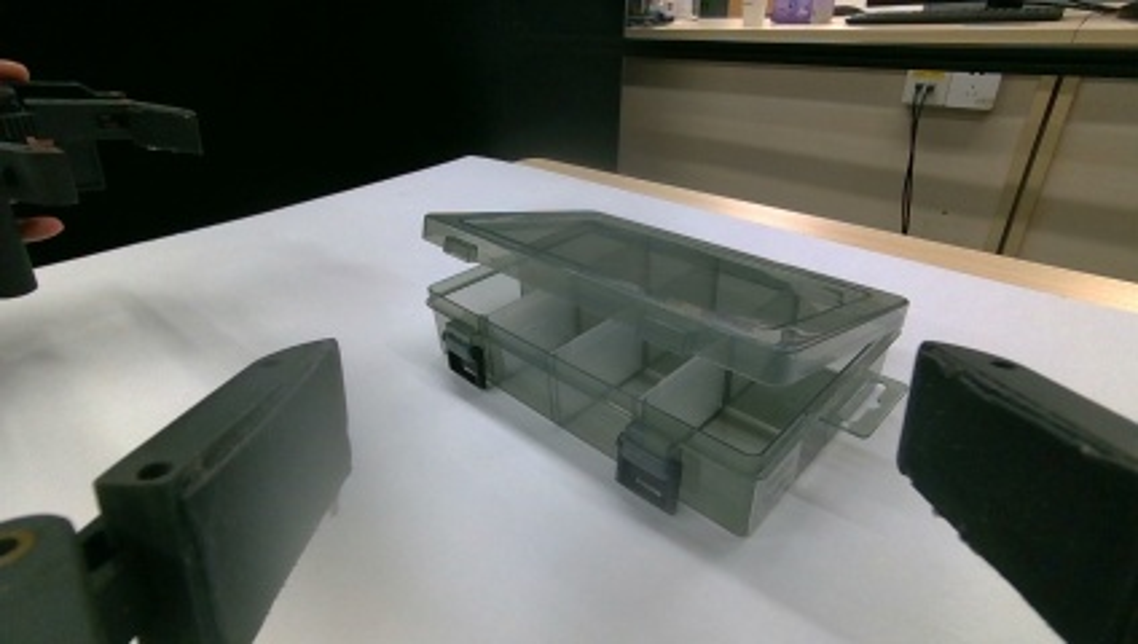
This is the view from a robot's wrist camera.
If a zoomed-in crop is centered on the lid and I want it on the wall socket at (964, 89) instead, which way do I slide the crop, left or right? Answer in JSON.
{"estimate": "right"}
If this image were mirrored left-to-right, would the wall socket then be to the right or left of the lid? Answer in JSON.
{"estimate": "left"}
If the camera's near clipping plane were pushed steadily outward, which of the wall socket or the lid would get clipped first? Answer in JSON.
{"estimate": "the lid"}
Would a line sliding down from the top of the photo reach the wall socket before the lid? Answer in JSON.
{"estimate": "yes"}
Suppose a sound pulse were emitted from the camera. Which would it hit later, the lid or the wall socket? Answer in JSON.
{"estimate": "the wall socket"}
